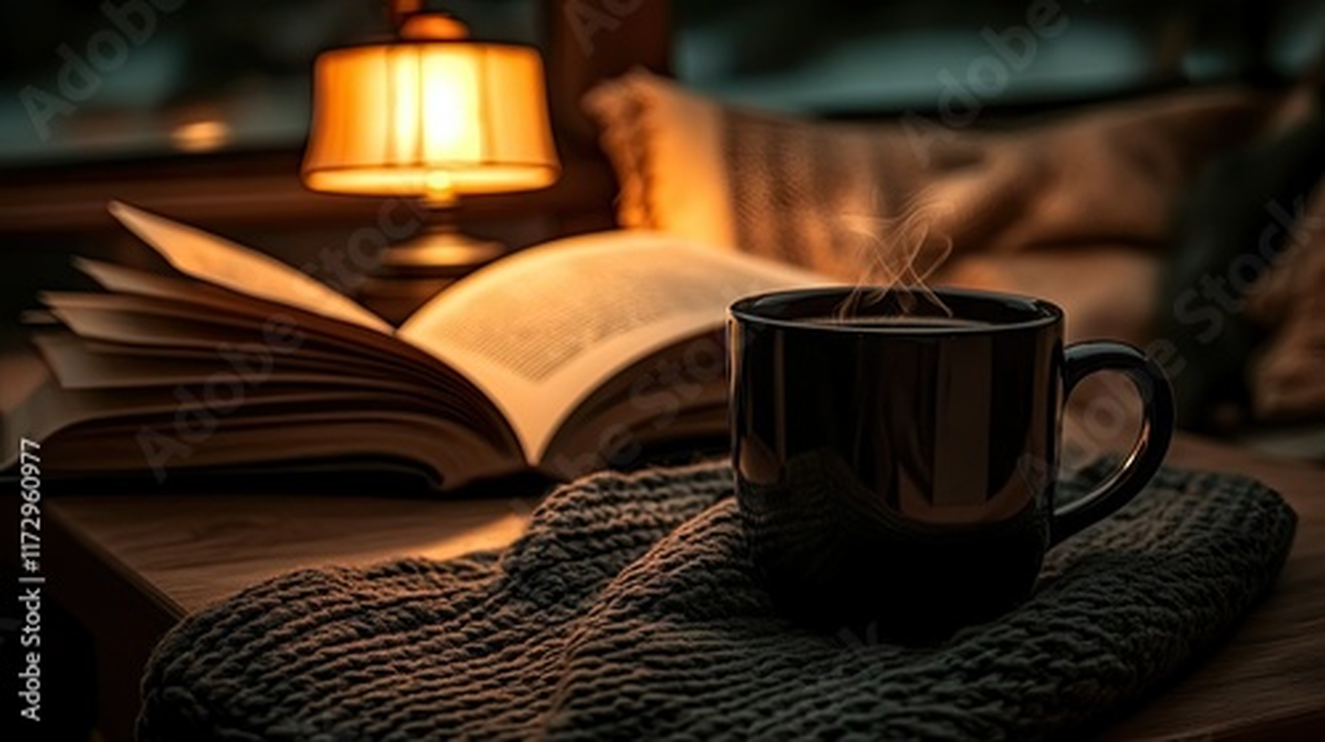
> Which lies at a shorter distance from the camera: the point at (499, 602) or the point at (584, 348)?
(1) the point at (584, 348)
(2) the point at (499, 602)
2
> What's the distance between the point at (499, 602) and the black coffee mug @ (915, 451)?
(1) 8 in
(2) 5 in
(3) 3 in
2
> Distance of the glossy mug rim from the lens?
(1) 16 in
(2) 27 in
2
> How far does the black coffee mug @ (915, 451) lie from the point of view of this shot?
(1) 14 in
(2) 26 in
2
> I'd like the distance from the camera to the point at (756, 353).
(1) 37 in
(2) 26 in
2
> Checking: how far is the point at (518, 597) from my camera right now?
(1) 28 in
(2) 15 in
1
> What is the distance between the glossy mug rim @ (844, 292) and the point at (518, 597), measured point to point?
(1) 19 in
(2) 36 in
(3) 5 in
(4) 10 in
3
